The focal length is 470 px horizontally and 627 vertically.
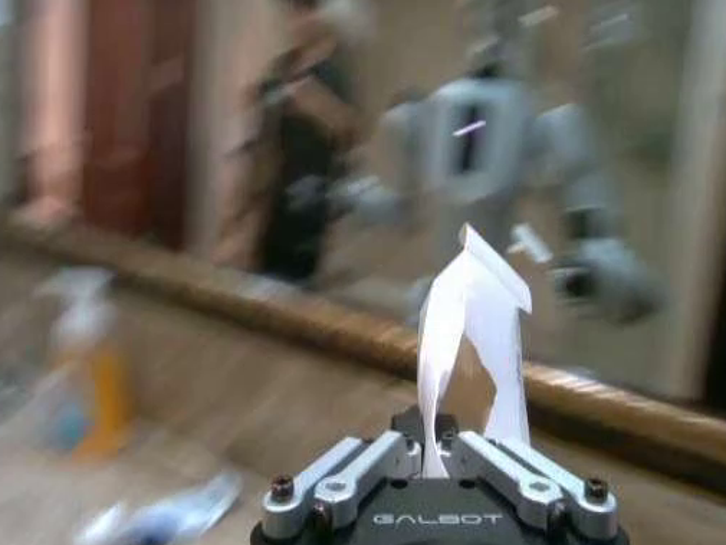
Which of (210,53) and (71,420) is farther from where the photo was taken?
(210,53)

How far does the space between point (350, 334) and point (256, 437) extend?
0.16 meters

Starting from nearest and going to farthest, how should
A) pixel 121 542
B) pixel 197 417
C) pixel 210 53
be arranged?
pixel 121 542 < pixel 197 417 < pixel 210 53

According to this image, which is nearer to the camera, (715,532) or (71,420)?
(715,532)

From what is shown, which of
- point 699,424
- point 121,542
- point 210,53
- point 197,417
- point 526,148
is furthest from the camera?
point 210,53

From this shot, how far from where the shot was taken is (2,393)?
25.38 inches

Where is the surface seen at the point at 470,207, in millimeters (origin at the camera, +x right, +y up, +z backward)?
(272, 122, -1158)

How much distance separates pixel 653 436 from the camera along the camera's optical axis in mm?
357

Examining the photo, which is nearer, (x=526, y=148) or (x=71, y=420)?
(x=71, y=420)

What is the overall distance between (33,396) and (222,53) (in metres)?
1.90

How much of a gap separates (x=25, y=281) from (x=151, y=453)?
0.30 meters

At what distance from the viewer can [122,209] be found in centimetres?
240.7

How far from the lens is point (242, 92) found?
2281 millimetres

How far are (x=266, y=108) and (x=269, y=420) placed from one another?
1.65 meters

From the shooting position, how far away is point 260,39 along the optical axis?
2275mm

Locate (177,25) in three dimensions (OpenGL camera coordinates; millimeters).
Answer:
(-883, 889, -2303)

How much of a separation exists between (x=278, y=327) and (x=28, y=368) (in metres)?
0.44

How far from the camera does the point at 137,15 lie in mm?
2372

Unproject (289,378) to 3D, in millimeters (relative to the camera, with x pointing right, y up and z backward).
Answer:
(-79, -87, -519)

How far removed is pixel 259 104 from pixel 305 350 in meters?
1.70

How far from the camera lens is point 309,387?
1.667 ft

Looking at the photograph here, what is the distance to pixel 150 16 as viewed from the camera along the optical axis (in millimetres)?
2350

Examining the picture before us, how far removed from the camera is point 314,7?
2.03 meters
